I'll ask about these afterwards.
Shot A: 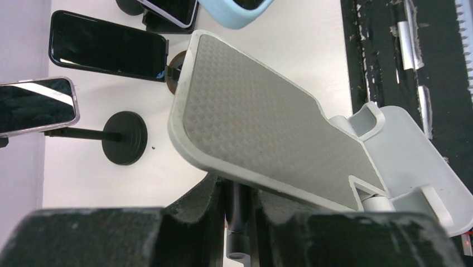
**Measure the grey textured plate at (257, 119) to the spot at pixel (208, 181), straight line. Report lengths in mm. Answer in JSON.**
{"result_mm": 36}

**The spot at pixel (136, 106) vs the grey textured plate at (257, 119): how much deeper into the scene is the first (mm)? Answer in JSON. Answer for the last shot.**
{"result_mm": 412}

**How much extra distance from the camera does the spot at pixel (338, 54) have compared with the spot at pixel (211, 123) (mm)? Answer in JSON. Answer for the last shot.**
{"result_mm": 290}

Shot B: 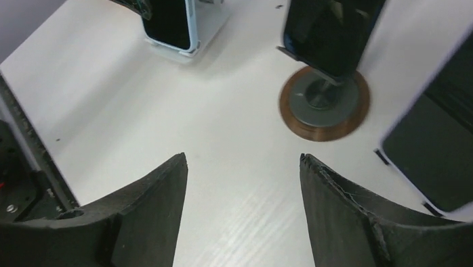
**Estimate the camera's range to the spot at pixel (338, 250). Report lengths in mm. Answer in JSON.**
{"result_mm": 87}

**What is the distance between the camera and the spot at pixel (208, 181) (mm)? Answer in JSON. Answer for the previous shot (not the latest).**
{"result_mm": 102}

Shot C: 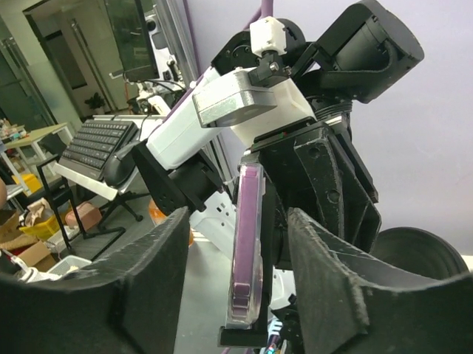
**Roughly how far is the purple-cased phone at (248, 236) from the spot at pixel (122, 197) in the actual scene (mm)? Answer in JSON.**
{"result_mm": 3161}

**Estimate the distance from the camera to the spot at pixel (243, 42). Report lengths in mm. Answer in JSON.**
{"result_mm": 278}

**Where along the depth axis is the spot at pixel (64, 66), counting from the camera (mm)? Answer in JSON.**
{"result_mm": 4911}

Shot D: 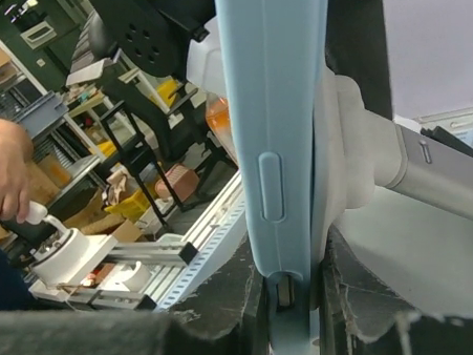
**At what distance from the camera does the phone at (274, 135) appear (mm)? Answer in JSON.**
{"result_mm": 74}

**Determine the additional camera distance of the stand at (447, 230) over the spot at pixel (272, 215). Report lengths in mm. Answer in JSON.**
{"result_mm": 70}

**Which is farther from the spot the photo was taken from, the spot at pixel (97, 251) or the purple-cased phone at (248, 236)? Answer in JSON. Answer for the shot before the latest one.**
{"result": "spot at pixel (97, 251)"}

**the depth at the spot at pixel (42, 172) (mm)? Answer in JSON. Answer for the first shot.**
{"result_mm": 588}

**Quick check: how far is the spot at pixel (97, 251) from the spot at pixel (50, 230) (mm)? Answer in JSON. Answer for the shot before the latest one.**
{"result_mm": 558}

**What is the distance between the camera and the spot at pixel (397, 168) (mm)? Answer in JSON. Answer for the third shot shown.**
{"result_mm": 648}

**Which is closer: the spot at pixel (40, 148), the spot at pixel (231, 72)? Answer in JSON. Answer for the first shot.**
{"result": "spot at pixel (231, 72)"}

